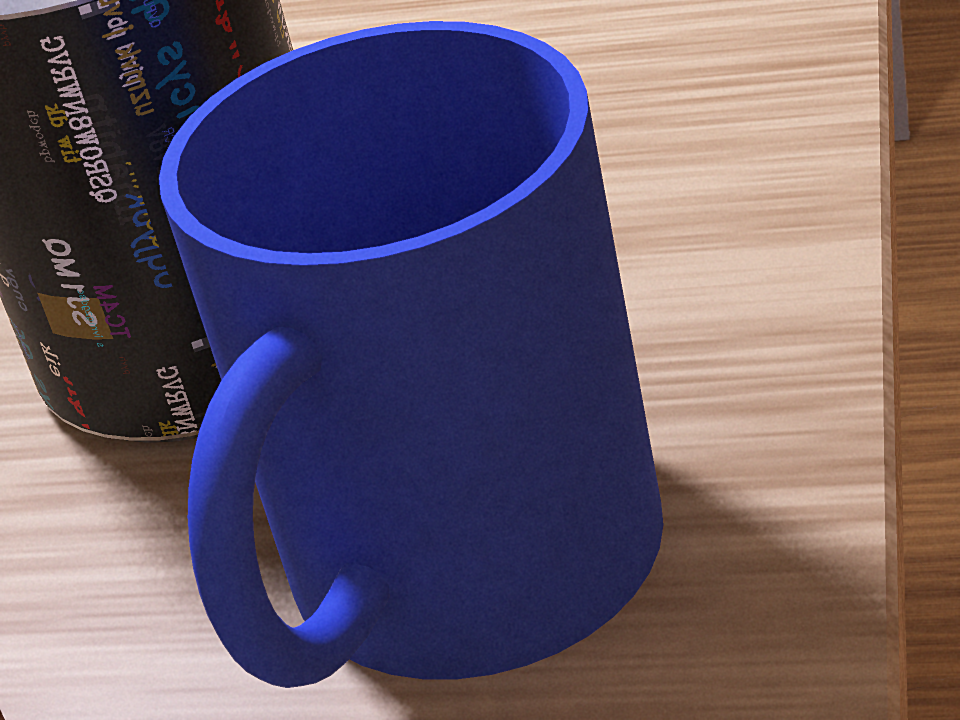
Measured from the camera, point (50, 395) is 463 millimetres away.
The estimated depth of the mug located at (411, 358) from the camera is 345 millimetres.
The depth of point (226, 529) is 331 millimetres.
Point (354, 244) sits 413 millimetres from the camera.
